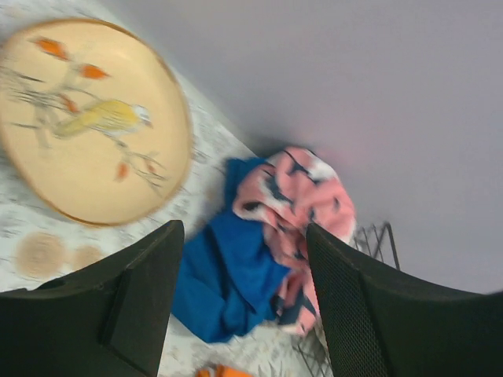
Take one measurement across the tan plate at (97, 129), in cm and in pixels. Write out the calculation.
Real size: about 19.5 cm
Edge pixels: (95, 20), (95, 225)
Size in the image = 225 - 20 = 205 px
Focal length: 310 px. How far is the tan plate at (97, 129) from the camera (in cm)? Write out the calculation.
Distance = focal length * real size / size in the image = 310 * 19.5 / 205 = 29.5 cm
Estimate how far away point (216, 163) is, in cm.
45.1
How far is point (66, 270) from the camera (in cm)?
28.2
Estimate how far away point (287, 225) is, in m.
0.43
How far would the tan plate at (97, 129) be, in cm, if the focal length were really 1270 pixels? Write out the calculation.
Distance = focal length * real size / size in the image = 1270 * 19.5 / 205 = 120.8 cm
